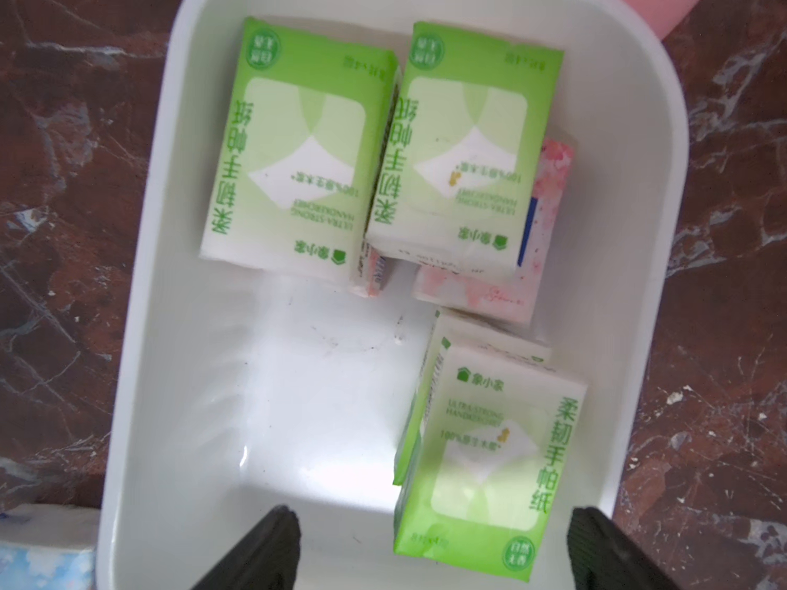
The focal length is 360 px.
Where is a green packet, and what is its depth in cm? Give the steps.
Position in the image: (313, 93)
Edges: (223, 137), (377, 168)
Size in the image = √((377 − 223)² + (168 − 137)²) = 157 px
Physical size ≈ 5.0 cm
Distance from the camera = focal length × physical size ÷ size in the image = 360 × 5.0 ÷ 157 = 11.5 cm
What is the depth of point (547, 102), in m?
0.118
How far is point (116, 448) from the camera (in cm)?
11.1
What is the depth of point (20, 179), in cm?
16.3
